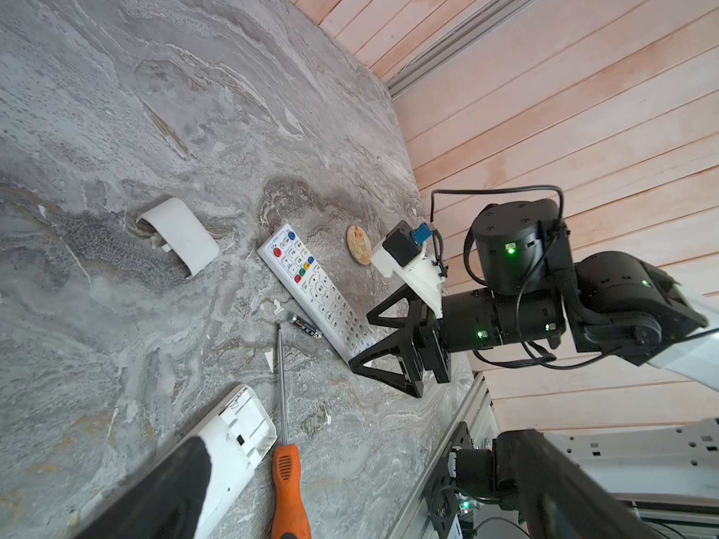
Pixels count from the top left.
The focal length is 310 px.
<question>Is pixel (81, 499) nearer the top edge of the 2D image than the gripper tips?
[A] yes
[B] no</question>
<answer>B</answer>
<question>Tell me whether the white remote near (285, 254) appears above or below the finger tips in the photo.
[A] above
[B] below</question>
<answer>A</answer>
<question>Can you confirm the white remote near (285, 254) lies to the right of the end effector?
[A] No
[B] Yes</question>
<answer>A</answer>
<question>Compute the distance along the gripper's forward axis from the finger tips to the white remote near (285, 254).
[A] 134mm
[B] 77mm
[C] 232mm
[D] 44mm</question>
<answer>C</answer>
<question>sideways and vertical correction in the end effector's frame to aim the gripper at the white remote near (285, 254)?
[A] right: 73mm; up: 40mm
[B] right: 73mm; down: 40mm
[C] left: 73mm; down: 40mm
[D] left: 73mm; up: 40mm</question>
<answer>C</answer>
